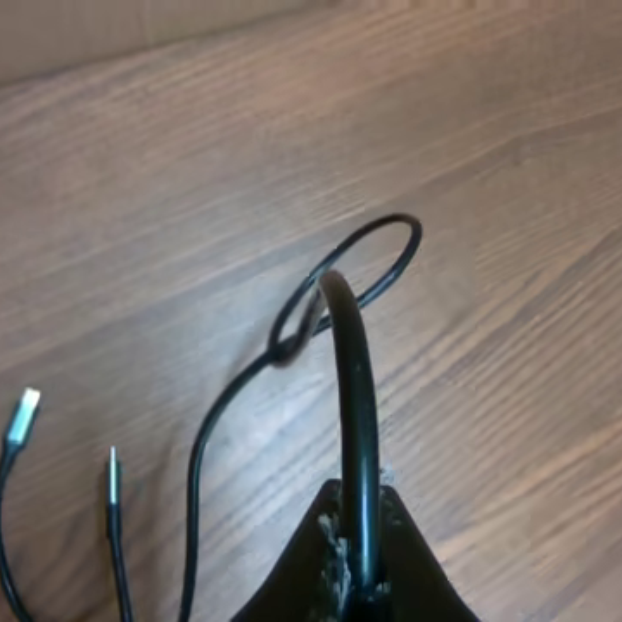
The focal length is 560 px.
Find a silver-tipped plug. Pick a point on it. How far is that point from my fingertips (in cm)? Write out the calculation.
Where the fingertips would meet: pixel (360, 510), depth ≈ 9.5 cm
Silver-tipped plug: pixel (21, 425), depth ≈ 30.3 cm
Ahead = object depth − fingertip depth = 30.3 − 9.5 = 20.8 cm
Right of the fingertips ≈ -18.6 cm
Down from the fingertips ≈ 2.8 cm
Straight-line distance = √(ahead² + right² + down²) = √(20.8² + (-18.6)² + 2.8²) = 28.0 cm
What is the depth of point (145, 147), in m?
0.362
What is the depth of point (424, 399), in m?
0.373
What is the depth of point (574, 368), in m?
0.411
